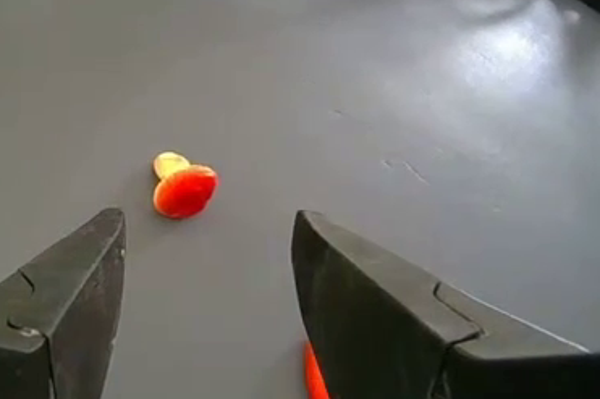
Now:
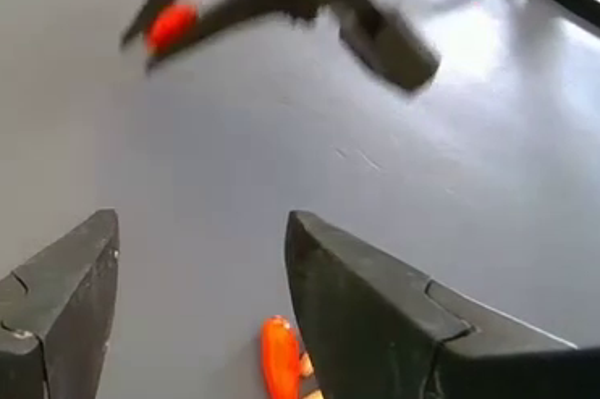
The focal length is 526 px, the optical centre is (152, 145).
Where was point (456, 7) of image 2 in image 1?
[507, 19]
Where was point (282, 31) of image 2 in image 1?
[336, 38]
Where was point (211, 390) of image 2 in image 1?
[256, 395]
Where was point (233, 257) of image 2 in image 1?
[280, 263]
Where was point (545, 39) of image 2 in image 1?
[598, 57]
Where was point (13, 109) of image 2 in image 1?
[67, 102]
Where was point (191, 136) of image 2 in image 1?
[241, 138]
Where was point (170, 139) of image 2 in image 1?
[220, 140]
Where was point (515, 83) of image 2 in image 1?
[566, 100]
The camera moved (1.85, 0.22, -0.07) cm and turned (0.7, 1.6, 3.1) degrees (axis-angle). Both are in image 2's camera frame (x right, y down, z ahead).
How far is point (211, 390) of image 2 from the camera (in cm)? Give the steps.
In image 1: (256, 395)
Lens distortion: small
With the camera's turn undone = (256, 395) rotated by (-0.7, -1.6, -3.1) degrees = (255, 396)
Parallax in x = 255 - 211 = 44 px
Pixels from centre = 255 - 152 = 103 px
Depth = (focal length * move right - pixels from centre * move ahead) / parallax = (526 * 1.85 - 103 * (-0.07)) / 44 = (973.1 - (-7.21)) / 44 = 980.31 / 44 = 22.3 cm
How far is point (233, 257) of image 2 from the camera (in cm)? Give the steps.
In image 1: (280, 263)
Lens distortion: small
With the camera's turn undone = (280, 263) rotated by (-0.7, -1.6, -3.1) degrees = (271, 262)
Parallax in x = 271 - 233 = 38 px
Pixels from centre = 271 - 152 = 119 px
Depth = (focal length * move right - pixels from centre * move ahead) / parallax = (526 * 1.85 - 119 * (-0.07)) / 38 = (973.1 - (-8.33)) / 38 = 981.43 / 38 = 25.8 cm
